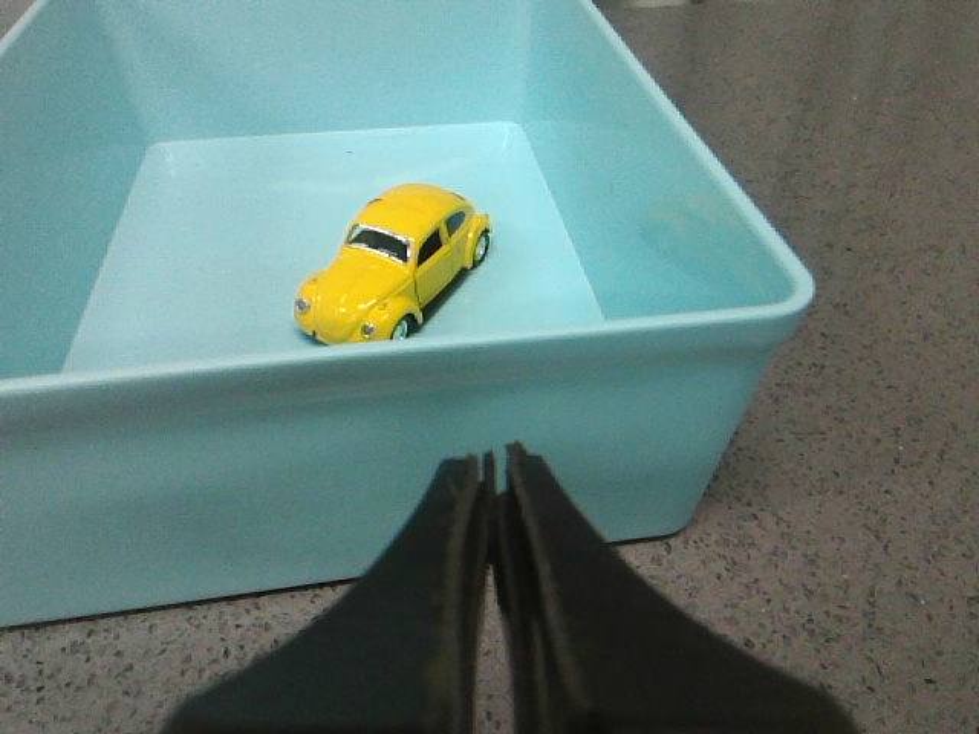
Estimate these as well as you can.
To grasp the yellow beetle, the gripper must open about 4.4 cm.
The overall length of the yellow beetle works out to 8.8 cm.
